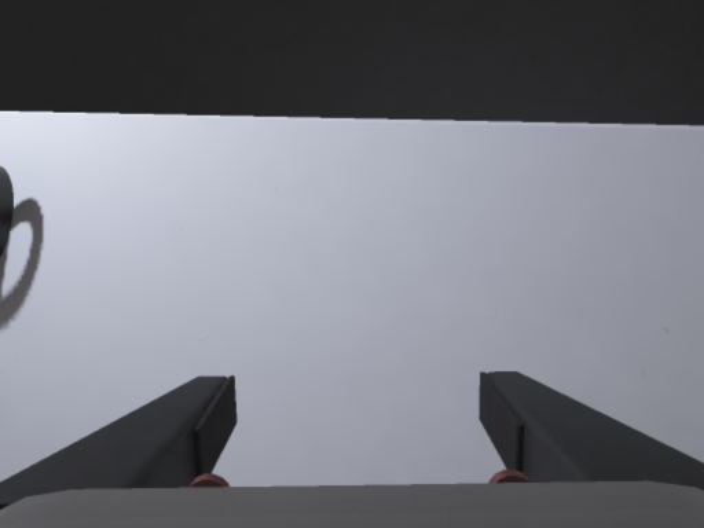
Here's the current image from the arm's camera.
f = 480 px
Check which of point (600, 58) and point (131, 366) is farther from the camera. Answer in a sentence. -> Of point (600, 58) and point (131, 366), the one farther from the camera is point (600, 58).
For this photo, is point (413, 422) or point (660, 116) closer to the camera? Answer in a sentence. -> From the camera's viewpoint, the closer of point (413, 422) and point (660, 116) is point (413, 422).
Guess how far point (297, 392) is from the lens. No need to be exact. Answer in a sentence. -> From the lens, point (297, 392) is about 168 mm away.
